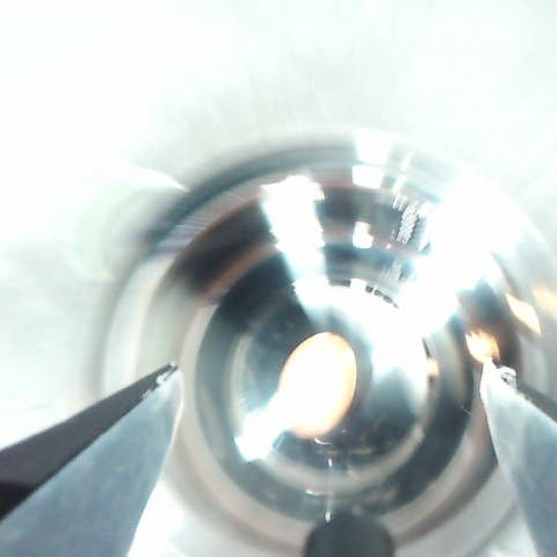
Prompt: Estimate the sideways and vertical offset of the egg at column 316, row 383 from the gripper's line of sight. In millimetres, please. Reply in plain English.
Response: Before approaching the egg at column 316, row 383, the arm must first move 17 mm left and 115 mm down.

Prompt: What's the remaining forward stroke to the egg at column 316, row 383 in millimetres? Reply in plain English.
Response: Ignoring sideways offset, the egg at column 316, row 383 is ahead of the fingertips along the gripper's pointing direction by 177 mm.

